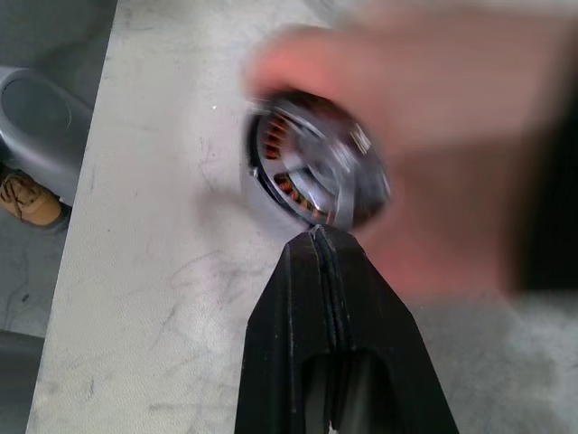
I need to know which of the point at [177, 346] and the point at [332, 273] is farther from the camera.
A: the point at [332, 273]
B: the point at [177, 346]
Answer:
B
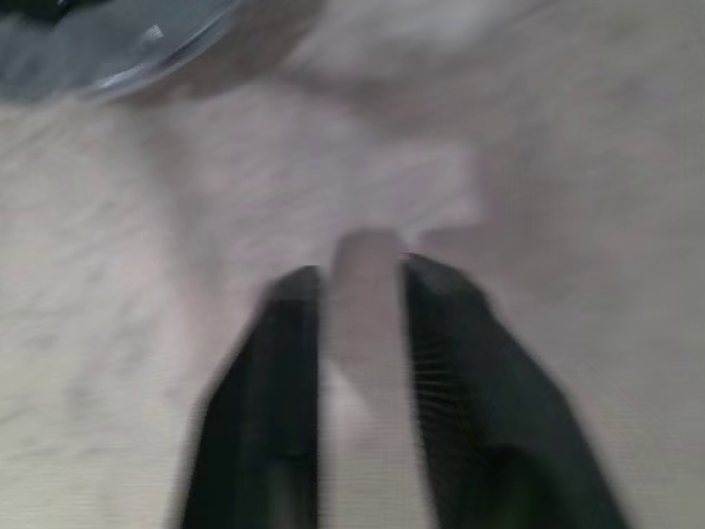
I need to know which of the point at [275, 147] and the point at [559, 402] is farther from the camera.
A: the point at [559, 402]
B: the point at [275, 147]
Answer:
B
